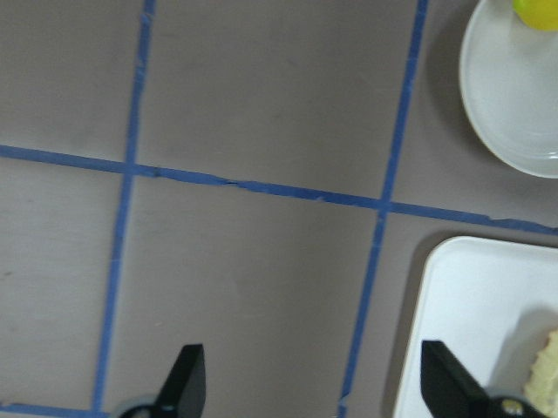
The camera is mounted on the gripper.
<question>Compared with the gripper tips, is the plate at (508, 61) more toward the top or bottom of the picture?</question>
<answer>top</answer>
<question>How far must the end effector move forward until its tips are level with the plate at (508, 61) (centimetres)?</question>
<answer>23.4cm</answer>
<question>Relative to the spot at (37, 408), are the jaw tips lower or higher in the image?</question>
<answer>higher</answer>
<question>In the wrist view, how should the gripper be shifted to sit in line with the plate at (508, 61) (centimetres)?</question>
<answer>19.8cm to the right and 17.0cm up</answer>
